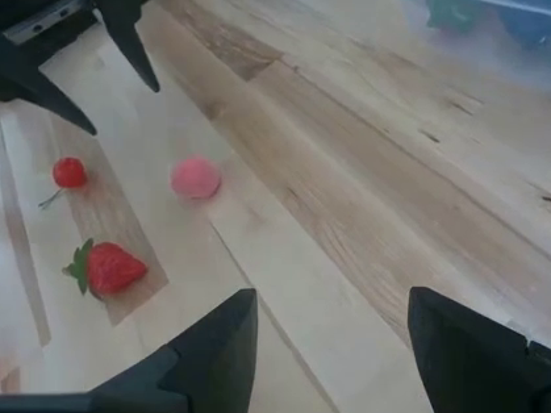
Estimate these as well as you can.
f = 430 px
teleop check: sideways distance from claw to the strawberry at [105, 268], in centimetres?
12.9 centimetres to the left.
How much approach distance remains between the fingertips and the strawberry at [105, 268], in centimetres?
14.7 centimetres ahead.
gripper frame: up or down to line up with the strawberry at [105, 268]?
Move the gripper down.
